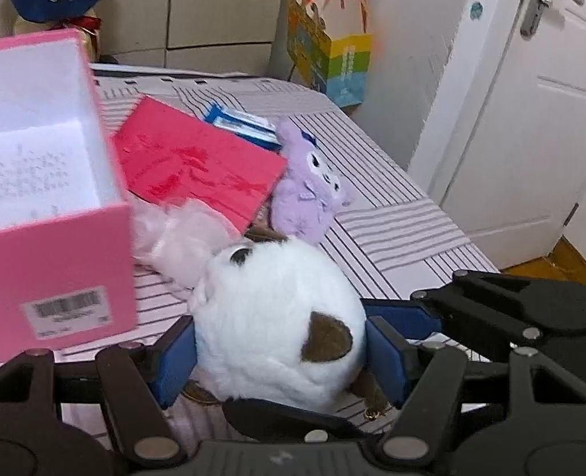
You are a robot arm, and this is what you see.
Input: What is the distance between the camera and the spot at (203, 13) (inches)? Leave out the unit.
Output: 41.1
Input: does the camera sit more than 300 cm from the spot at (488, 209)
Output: no
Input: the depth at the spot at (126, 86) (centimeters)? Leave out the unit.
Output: 52.3
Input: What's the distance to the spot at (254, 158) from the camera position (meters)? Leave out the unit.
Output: 0.353
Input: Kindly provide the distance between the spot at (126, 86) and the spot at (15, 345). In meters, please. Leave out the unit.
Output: 0.419
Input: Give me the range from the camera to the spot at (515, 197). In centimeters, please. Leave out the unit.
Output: 113.1
